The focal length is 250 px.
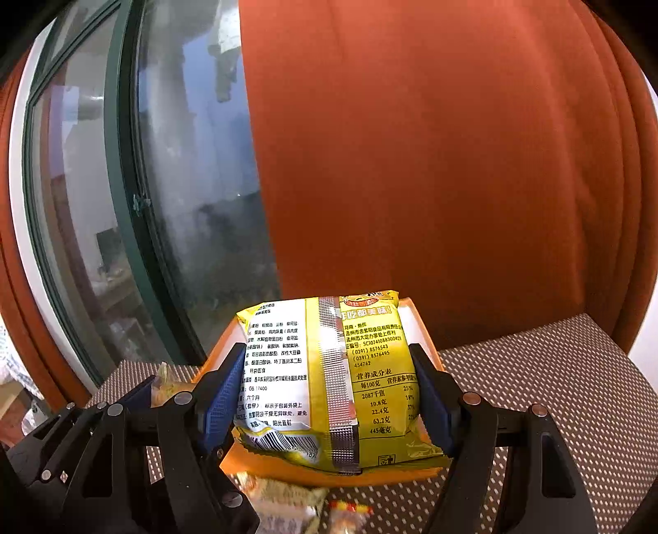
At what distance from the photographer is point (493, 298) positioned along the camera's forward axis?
16.67 inches

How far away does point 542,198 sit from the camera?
1.135 feet

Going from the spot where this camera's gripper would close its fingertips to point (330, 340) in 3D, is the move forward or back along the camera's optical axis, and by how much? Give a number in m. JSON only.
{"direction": "back", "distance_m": 0.030}

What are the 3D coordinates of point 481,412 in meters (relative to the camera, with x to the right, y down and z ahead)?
(0.046, 0.042, 0.060)

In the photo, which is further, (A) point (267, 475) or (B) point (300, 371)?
(A) point (267, 475)

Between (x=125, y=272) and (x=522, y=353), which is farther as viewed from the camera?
(x=125, y=272)

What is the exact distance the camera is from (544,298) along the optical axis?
0.416 m

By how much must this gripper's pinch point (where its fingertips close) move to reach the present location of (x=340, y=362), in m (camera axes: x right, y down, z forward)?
(0.003, -0.004, -0.037)

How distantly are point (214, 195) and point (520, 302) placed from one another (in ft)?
2.367

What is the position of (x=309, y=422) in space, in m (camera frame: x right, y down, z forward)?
(-0.007, 0.051, 0.077)

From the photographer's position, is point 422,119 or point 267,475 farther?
point 422,119

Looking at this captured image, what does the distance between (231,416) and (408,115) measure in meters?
0.403

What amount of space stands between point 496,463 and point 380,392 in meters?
0.285

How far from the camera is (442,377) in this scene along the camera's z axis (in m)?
0.079

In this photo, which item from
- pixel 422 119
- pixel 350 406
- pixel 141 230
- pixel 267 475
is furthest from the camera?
pixel 141 230

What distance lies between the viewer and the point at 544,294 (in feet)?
1.354

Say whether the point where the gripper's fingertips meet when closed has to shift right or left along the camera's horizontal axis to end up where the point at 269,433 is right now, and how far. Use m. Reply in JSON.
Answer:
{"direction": "left", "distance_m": 0.023}

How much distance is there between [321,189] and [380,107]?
0.510 ft

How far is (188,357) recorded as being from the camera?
645 millimetres

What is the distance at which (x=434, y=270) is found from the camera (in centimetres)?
40.8

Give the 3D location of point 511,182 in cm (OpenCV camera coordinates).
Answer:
(31.9, -16.6, 34.5)

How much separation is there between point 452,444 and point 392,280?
0.366 metres

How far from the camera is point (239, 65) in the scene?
0.401 m

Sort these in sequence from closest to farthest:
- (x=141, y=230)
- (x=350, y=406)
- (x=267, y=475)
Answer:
(x=350, y=406) → (x=267, y=475) → (x=141, y=230)

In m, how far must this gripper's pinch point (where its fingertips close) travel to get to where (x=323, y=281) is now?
0.285

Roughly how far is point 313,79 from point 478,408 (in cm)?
40.4

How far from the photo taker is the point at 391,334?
100mm
